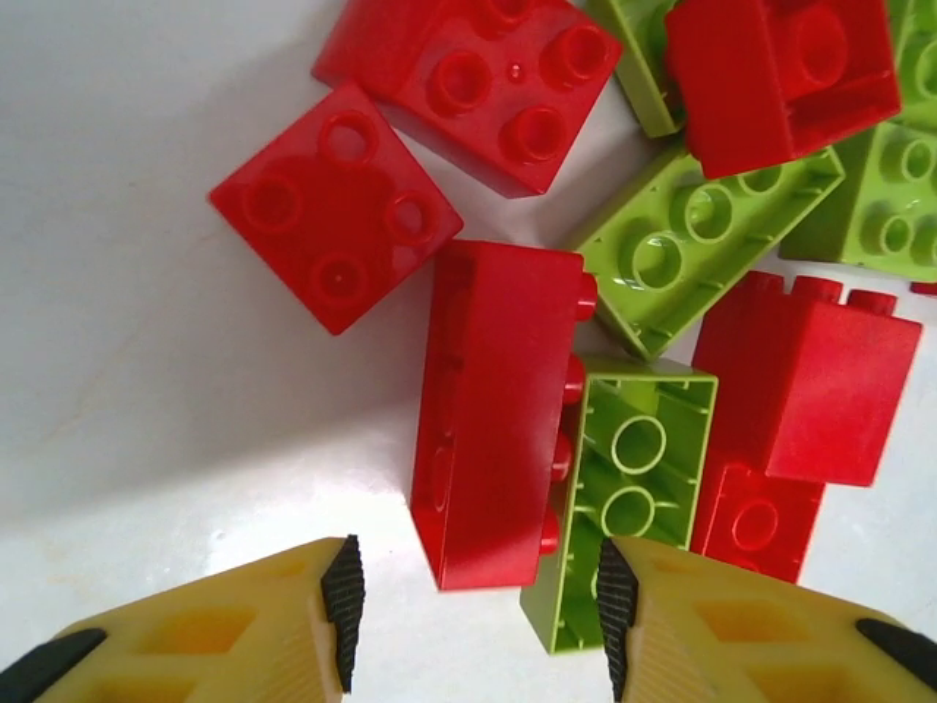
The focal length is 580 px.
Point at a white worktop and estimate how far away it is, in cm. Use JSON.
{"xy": [147, 440], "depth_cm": 11.5}
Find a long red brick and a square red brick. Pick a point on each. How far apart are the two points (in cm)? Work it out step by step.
Long red brick: at (491, 410), depth ≈ 10.2 cm
Square red brick: at (334, 205), depth ≈ 9.7 cm
Gap in the image plane ≈ 4.4 cm
Depth gap = 10.2 − 9.7 = 0.5 cm
Distance = √(gap in the image plane² + depth gap²) = √(4.4² + 0.5²) = 4.4 cm
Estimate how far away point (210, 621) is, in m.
0.071
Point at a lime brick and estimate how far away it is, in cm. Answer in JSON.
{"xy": [630, 498], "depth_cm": 12.7}
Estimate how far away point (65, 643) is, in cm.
6.1
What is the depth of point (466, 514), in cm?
10.4
